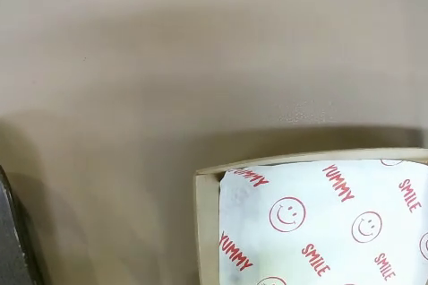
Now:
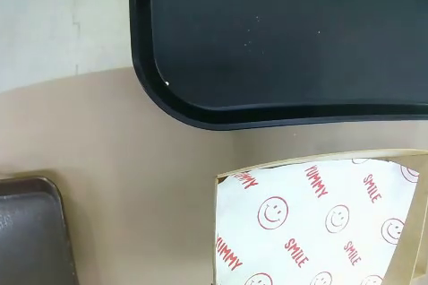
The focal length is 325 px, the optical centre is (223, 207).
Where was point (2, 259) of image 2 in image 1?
out of view
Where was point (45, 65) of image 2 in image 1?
out of view
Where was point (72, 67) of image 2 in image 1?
out of view
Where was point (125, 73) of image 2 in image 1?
out of view
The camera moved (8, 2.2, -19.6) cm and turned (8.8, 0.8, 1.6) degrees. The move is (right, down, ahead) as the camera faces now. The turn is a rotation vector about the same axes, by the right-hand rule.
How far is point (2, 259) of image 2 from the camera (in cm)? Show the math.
In image 1: out of view, so can't triangulate
Estimated depth ≈ 33.8 cm
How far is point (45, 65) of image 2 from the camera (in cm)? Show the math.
In image 1: out of view, so can't triangulate
Estimated depth ≈ 30.3 cm
